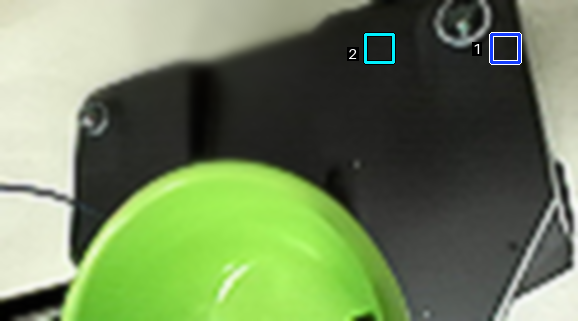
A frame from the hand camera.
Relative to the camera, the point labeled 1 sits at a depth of 401 mm.
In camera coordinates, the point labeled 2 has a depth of 458 mm.
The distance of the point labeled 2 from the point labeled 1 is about 129 mm.
